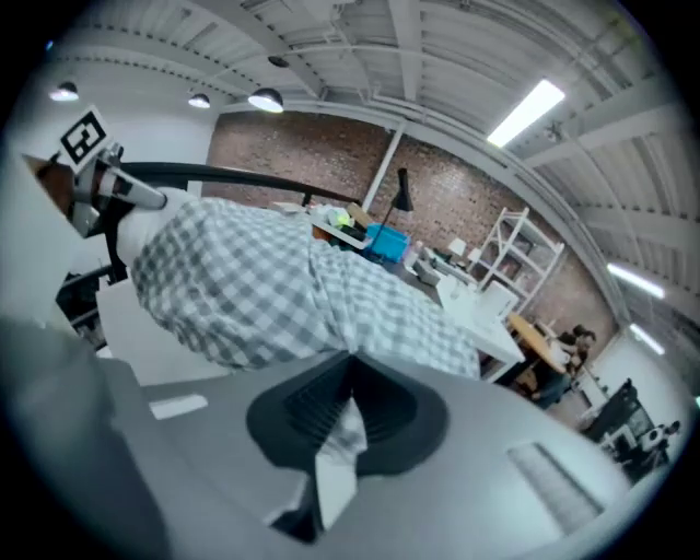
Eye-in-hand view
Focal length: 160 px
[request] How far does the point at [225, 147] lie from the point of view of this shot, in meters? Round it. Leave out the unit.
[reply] 3.52
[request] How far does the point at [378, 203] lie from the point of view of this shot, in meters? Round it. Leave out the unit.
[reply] 2.79
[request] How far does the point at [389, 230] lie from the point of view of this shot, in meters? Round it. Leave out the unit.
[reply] 1.39
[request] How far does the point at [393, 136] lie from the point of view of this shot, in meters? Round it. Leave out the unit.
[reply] 2.35
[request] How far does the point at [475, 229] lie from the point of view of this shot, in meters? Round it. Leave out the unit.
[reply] 2.38
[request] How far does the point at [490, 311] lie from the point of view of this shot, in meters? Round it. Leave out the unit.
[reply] 0.70
